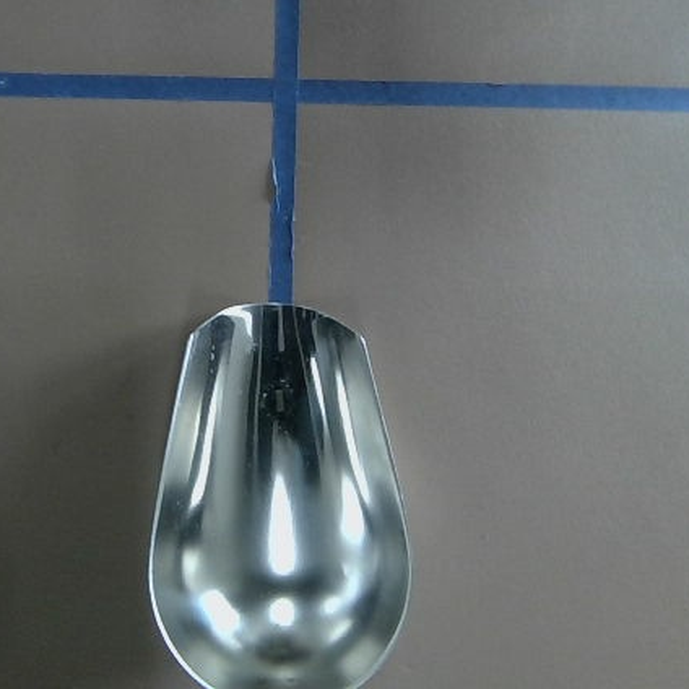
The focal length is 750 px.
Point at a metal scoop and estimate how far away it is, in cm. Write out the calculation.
Pixel: (280, 554)
Edge pixels: (160, 496), (398, 496)
Apparent size = 398 − 160 = 238 px
True size ≈ 9.3 cm
Distance = focal length × true size / apparent size = 750 × 9.3 / 238 = 29.3 cm
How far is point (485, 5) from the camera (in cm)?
31.8
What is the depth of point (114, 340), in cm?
31.7
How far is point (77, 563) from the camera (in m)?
0.318
